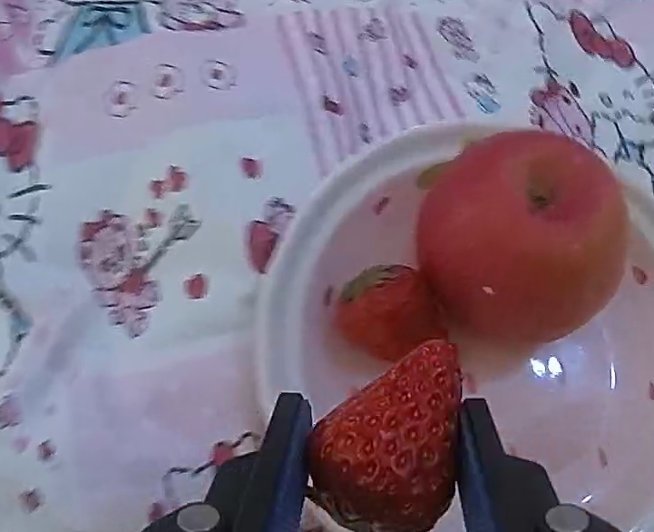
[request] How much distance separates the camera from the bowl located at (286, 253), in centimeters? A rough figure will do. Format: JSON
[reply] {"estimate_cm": 21}
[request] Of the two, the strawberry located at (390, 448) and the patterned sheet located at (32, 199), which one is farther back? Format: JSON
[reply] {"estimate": "patterned sheet"}
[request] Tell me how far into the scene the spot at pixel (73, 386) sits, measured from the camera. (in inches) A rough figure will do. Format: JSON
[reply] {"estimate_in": 7}
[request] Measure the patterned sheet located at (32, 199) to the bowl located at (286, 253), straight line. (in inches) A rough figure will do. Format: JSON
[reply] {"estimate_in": 4}
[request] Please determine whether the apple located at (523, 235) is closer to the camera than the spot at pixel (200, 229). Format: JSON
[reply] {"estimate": true}
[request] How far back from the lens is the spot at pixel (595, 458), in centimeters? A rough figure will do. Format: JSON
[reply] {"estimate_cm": 20}
